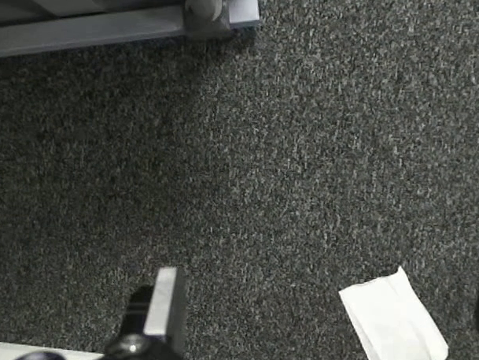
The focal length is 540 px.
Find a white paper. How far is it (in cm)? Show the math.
Pixel: (399, 335)
Endpoints: (360, 341), (426, 310)
Apparent size = √((426 − 360)² + (341 − 310)²) = 73 px
True size ≈ 13.8 cm
Depth = focal length × true size ÷ apparent size = 540 × 13.8 ÷ 73 = 102.1 cm
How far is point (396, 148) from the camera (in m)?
1.008
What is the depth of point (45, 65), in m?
1.008
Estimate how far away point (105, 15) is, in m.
0.920
